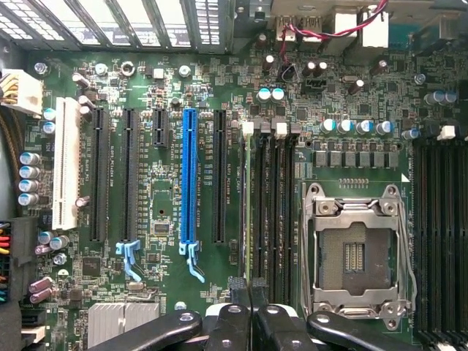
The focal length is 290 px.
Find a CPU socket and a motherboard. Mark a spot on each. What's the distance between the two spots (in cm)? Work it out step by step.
CPU socket: pixel (356, 278), depth ≈ 20.0 cm
Motherboard: pixel (220, 168), depth ≈ 19.9 cm
Difference in the image plane ≈ 12.2 cm
Depth difference = 20.0 - 19.9 = 0.1 cm
Total distance = sqrt(difference in the image plane^2 + depth difference^2) = sqrt(12.2^2 + 0.1^2) = 12.2 cm
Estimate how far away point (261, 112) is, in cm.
20.5
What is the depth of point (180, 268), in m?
0.199
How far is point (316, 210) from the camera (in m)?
0.199
